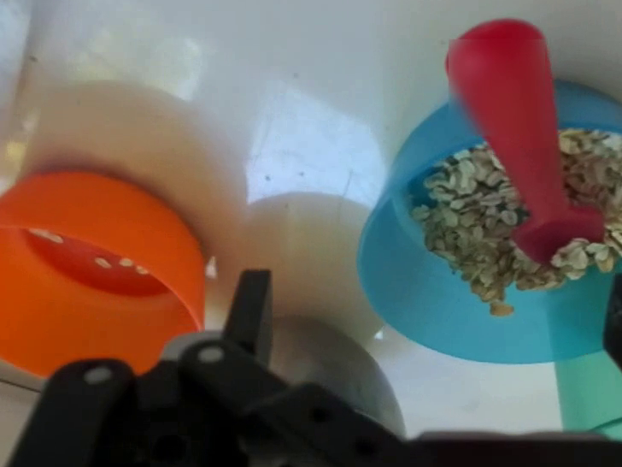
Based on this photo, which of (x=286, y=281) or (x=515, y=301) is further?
(x=286, y=281)

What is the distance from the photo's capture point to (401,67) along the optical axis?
217mm

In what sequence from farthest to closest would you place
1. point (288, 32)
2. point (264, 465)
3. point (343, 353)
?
1. point (343, 353)
2. point (288, 32)
3. point (264, 465)

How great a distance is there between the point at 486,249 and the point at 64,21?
18.3cm

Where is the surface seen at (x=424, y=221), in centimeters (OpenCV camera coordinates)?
(4.7, -0.5, 26.2)

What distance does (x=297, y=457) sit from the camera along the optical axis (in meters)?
0.09

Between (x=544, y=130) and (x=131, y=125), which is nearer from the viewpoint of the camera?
(x=544, y=130)

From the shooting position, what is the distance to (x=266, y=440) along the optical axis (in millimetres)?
91

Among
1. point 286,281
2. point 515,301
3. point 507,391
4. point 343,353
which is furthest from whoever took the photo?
point 507,391

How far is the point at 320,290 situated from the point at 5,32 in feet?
0.58

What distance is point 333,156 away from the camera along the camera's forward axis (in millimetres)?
249

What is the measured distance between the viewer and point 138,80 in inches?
9.25

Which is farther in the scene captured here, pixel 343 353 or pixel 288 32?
pixel 343 353

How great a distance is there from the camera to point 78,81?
239 millimetres

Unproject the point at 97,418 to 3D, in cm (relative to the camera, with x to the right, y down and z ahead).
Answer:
(-3.3, 2.8, 9.6)

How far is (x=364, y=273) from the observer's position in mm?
230

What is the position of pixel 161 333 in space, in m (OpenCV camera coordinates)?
(-0.075, 0.050, 0.316)

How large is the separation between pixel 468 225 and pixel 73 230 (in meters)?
0.15

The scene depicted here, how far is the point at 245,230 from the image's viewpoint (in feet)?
0.95

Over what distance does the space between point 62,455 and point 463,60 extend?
4.27 inches

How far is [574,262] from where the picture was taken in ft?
0.82

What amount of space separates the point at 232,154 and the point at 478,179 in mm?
98

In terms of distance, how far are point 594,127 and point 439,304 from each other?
11.2cm
